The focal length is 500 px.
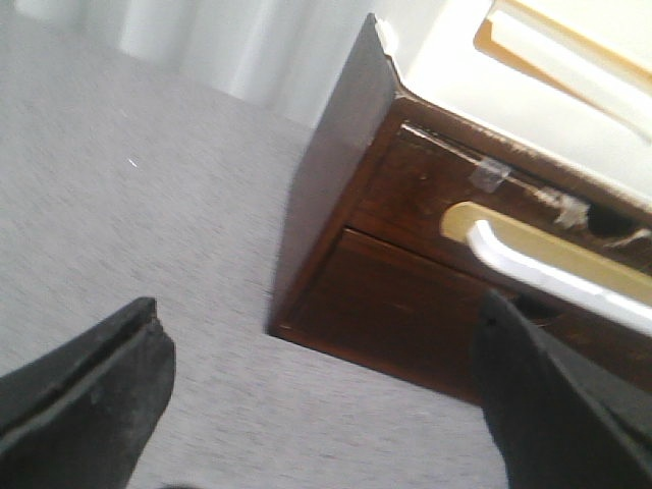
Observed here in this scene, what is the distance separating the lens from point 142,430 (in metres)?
0.091

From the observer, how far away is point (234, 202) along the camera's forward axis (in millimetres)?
517

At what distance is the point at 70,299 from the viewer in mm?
340

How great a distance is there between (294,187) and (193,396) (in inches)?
10.68

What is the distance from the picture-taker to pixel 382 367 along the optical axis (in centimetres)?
40.2

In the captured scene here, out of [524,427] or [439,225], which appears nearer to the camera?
[524,427]

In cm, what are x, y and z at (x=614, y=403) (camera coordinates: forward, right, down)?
(7.1, 4.0, 2.6)

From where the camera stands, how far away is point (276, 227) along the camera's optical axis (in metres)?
0.511

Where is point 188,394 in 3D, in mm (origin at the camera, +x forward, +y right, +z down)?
(320, -88, 110)

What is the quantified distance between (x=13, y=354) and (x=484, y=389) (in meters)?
0.291

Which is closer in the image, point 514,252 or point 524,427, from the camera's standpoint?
point 524,427

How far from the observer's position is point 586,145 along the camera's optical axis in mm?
305

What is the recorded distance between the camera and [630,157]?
1.017ft

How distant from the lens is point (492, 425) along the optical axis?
97 millimetres

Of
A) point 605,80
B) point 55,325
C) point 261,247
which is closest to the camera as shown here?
point 605,80

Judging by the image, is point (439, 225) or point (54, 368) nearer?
point (54, 368)

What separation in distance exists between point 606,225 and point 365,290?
0.165 m

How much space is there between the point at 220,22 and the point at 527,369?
697 millimetres

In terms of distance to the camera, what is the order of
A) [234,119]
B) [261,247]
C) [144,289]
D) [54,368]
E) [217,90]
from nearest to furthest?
[54,368]
[144,289]
[261,247]
[234,119]
[217,90]

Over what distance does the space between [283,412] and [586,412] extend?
0.960 feet

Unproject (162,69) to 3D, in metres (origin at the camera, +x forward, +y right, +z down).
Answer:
(0.711, -0.233, -0.215)

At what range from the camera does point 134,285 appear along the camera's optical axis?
0.372 meters

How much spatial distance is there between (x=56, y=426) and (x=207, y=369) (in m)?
0.286
